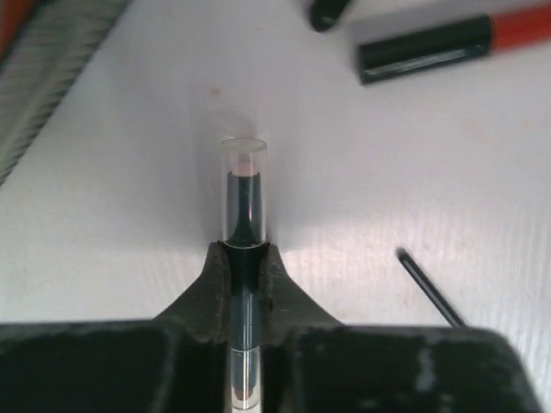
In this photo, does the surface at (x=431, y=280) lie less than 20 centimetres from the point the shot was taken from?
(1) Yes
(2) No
(1)
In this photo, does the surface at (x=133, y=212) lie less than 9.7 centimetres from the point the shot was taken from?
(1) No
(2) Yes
(1)
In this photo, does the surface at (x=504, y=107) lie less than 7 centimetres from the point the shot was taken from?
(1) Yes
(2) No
(2)
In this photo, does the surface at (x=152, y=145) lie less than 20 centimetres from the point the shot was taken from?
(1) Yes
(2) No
(1)
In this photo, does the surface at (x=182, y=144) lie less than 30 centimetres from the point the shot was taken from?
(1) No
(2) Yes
(2)
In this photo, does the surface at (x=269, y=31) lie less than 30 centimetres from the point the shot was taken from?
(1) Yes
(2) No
(1)
